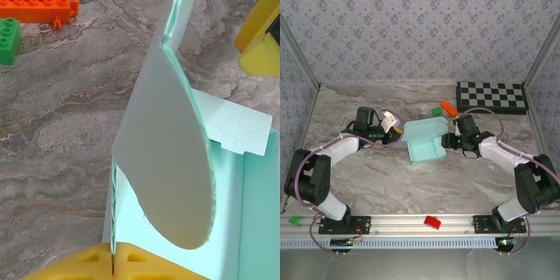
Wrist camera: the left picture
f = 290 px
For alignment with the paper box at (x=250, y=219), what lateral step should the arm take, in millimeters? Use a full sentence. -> Relative to the jaws, the side-to-side position of the paper box at (x=250, y=219) is 108 millimeters right.
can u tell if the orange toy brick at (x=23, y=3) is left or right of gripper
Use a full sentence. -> The lateral correction needed for the orange toy brick at (x=23, y=3) is to the left.
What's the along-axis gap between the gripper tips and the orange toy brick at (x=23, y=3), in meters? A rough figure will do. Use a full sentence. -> The approach depth from the fingertips to the orange toy brick at (x=23, y=3) is about 0.29 meters.
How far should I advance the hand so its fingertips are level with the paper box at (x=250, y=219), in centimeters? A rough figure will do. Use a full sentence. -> Measured along the approach axis, the fingertips are short of the paper box at (x=250, y=219) by 11 centimeters.
